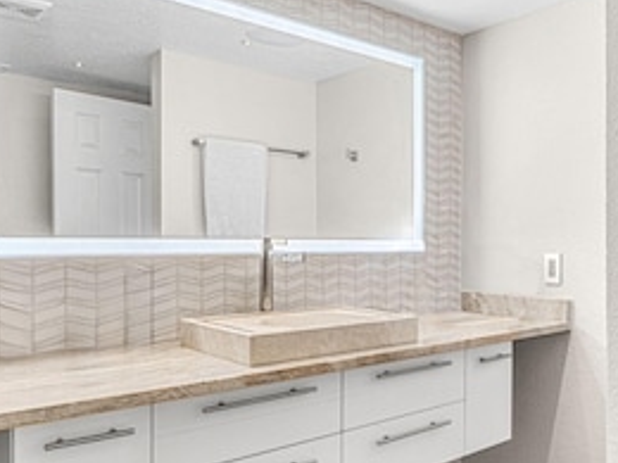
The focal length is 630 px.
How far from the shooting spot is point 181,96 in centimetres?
207

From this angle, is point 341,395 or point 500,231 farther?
point 500,231

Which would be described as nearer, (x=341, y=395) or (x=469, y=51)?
(x=341, y=395)

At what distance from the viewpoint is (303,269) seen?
90.2 inches

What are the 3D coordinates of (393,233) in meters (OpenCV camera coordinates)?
(0.35, 0.01, 2.48)

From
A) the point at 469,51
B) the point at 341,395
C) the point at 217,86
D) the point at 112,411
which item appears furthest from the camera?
the point at 469,51

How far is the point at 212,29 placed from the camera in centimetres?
210

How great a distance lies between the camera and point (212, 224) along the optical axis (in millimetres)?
2108

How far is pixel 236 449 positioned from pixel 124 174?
85cm

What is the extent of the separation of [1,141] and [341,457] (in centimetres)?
120

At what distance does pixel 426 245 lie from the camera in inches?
101

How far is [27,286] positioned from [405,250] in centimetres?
128

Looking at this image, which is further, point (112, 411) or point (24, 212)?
point (24, 212)

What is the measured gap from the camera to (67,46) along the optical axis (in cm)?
190

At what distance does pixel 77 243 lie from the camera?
6.23ft

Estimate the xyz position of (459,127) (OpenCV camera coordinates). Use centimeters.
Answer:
(66, -45, 266)

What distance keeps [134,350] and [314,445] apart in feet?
1.90

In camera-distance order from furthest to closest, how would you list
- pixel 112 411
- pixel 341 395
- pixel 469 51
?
pixel 469 51 → pixel 341 395 → pixel 112 411

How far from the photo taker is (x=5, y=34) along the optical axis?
1.82m

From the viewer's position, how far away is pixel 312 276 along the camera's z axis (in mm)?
2311

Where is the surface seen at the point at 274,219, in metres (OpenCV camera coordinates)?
(-0.09, -0.04, 2.24)

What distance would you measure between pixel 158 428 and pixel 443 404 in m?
0.90

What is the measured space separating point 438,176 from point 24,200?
58.1 inches
